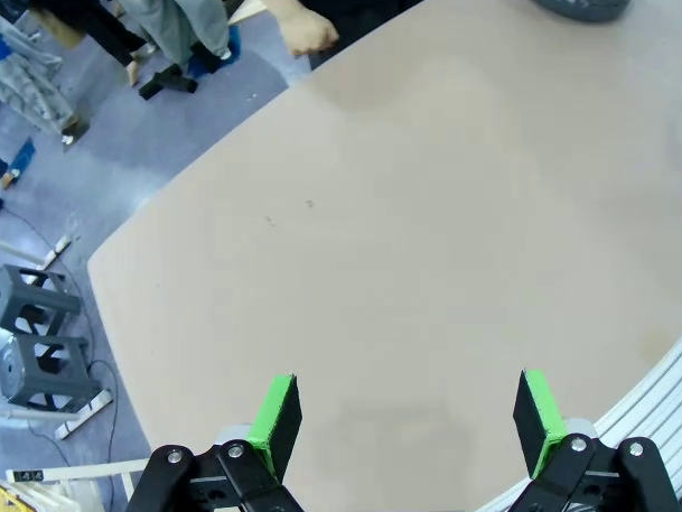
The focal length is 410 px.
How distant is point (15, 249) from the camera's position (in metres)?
1.678

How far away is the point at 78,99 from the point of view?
2320 mm

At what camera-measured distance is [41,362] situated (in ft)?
4.707

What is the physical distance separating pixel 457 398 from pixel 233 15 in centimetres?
235.5

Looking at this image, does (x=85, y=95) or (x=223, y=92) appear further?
(x=85, y=95)

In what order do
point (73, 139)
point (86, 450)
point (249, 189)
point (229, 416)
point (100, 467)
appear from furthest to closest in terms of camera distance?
point (73, 139) → point (86, 450) → point (100, 467) → point (249, 189) → point (229, 416)

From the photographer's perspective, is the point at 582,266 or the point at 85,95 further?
the point at 85,95

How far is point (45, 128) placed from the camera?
2.070 m

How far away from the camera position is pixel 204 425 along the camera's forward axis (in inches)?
18.10

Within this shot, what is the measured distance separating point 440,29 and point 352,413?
0.531m

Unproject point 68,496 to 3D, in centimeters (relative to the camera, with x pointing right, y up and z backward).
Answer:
(-97.3, -86.4, -102.9)

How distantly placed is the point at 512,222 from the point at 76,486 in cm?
164.6

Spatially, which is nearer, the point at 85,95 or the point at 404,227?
the point at 404,227

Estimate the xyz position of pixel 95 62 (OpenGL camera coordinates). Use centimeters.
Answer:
(-183.1, 145.3, -239.8)

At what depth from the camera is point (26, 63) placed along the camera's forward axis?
1.689m

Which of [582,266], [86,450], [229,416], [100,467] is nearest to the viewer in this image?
[582,266]

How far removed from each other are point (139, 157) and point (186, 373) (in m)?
1.782

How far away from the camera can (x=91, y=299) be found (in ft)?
5.707

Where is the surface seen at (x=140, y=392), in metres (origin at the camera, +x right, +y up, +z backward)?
(-0.282, -0.192, -0.501)

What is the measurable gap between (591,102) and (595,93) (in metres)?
0.018

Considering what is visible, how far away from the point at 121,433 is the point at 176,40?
6.393 feet

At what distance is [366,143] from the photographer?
19.69 inches

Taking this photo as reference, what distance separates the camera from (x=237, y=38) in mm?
1935
